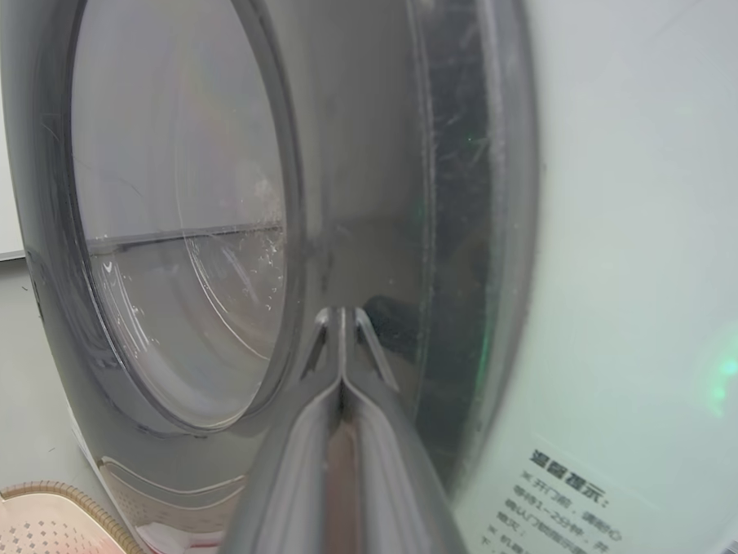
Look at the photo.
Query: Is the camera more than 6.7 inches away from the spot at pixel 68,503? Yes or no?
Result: yes
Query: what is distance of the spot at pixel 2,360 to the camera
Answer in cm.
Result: 67.0 centimetres
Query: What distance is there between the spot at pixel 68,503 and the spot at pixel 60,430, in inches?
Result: 11.8 inches
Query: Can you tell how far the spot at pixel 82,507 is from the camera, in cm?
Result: 33.3 centimetres
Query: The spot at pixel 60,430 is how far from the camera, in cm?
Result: 56.4 centimetres
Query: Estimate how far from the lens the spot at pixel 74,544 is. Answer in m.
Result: 0.350 metres
